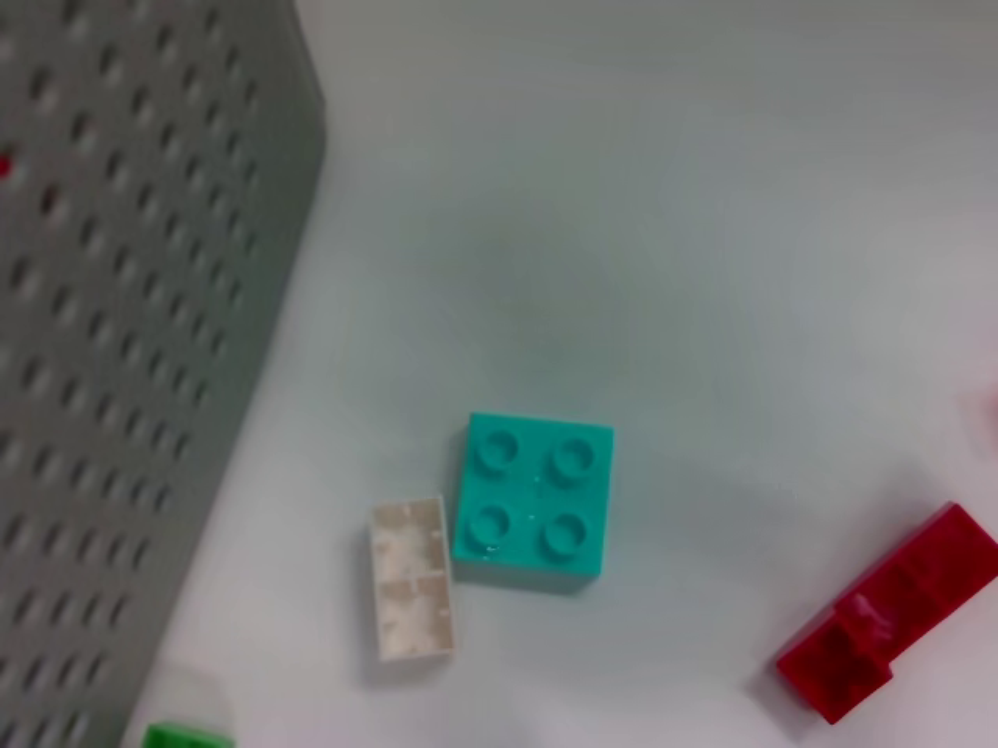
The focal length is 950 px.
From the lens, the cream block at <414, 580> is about 19.5 centimeters away.
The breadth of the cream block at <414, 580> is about 1.6 centimeters.
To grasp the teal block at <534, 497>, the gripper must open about 3.1 centimeters.
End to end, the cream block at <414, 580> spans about 3.1 centimeters.
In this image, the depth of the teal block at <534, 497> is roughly 19.8 centimeters.
